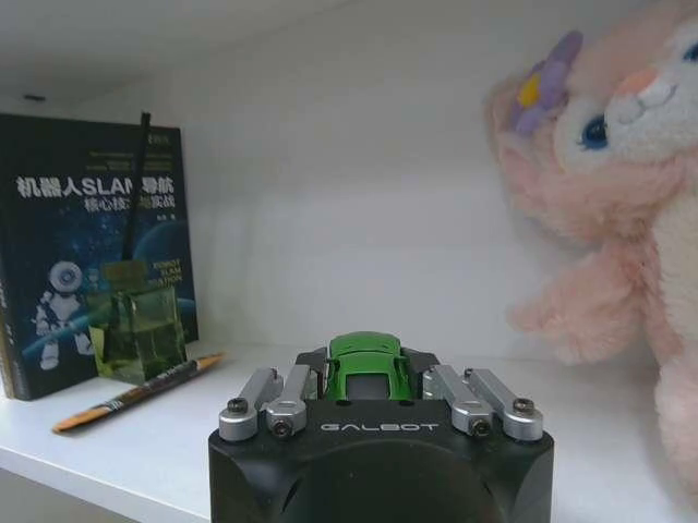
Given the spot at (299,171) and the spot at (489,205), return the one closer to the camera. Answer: spot at (489,205)
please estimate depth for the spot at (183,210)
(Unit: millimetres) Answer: 501
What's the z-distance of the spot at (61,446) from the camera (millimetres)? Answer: 293
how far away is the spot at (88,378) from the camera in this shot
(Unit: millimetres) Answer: 425
